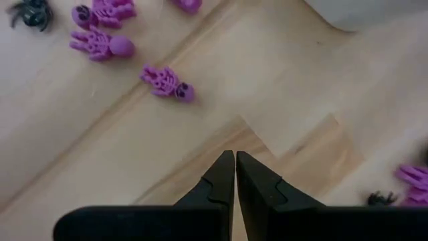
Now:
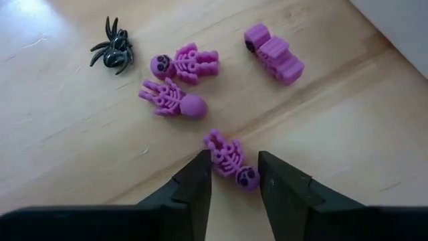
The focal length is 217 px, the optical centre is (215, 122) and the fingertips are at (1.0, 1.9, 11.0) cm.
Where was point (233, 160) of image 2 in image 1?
[169, 81]
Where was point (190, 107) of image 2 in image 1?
[119, 47]
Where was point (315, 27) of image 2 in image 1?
out of view
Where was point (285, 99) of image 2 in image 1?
[196, 25]
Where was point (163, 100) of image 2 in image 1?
[93, 46]
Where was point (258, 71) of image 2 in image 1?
[169, 6]
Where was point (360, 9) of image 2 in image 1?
out of view
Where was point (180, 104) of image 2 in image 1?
[109, 46]
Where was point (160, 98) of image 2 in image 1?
[90, 44]
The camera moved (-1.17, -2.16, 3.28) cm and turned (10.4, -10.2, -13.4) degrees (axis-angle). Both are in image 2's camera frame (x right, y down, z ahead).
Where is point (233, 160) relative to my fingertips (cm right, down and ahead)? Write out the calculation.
In image 1: (169, 81)
Lens distortion: small
Corrected for the turn = (169, 81) rotated by (-10.4, 10.2, 13.4) degrees = (214, 116)
Disparity in y = 116 − 160 = -44 px
Pixels from centre = 116 − 122 = -6 px
Depth = (focal length × move down − pixels from centre × move ahead) / disparity = (217 × (-2.16) − (-6) × 3.28) / (-44) = (-468.72 − (-19.68)) / (-44) = -449.04 / (-44) = 10.2 cm
Right of the camera = (x − centre x) × depth / focal length = (233 − 215) × 10.2 / 217 = 0.8 cm
Down from the camera = (y − centre y) × depth / focal length = (160 − 122) × 10.2 / 217 = 1.8 cm
Offset = (right, down, depth) − fingertips = (0.8, 1.8, 10.2) − (1.0, 1.9, 11.0) = (-0.2, -0.1, -0.8) cm
Between the fingers? yes
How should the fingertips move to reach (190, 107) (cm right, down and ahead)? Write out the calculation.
In image 1: (119, 47)
Lens distortion: small
Corrected for the turn = (119, 47) rotated by (-10.4, 10.2, 13.4) degrees = (179, 78)
Disparity in y = 78 − 107 = -29 px
Pixels from centre = 78 − 122 = -44 px
Depth = (focal length × move down − pixels from centre × move ahead) / disparity = (217 × (-2.16) − (-44) × 3.28) / (-29) = (-468.72 − (-144.32)) / (-29) = -324.4 / (-29) = 11.2 cm
Right of the camera = (x − centre x) × depth / focal length = (190 − 215) × 11.2 / 217 = -1.3 cm
Down from the camera = (y − centre y) × depth / focal length = (107 − 122) × 11.2 / 217 = -0.8 cm
Offset = (right, down, depth) − fingertips = (-1.3, -0.8, 11.2) − (1.0, 1.9, 11.0) = (-2.3, -2.7, 0.2) cm
Between the fingers? no
